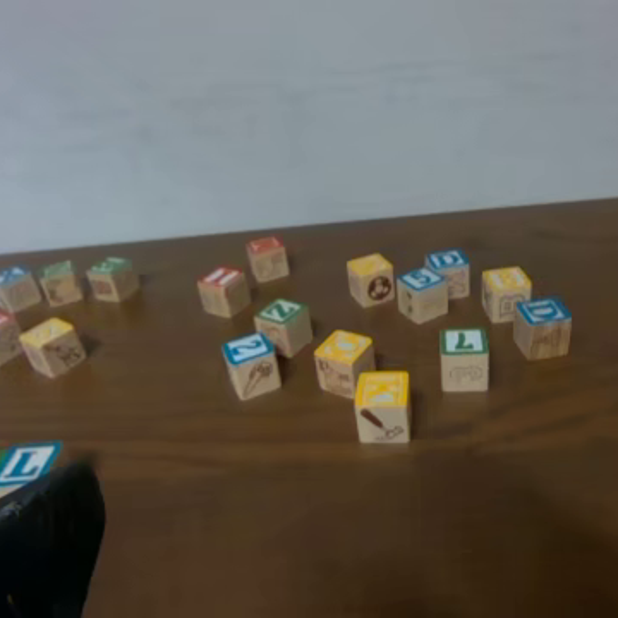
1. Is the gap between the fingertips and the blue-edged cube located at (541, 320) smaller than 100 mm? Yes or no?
no
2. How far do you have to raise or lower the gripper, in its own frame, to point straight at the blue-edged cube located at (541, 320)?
93 mm down
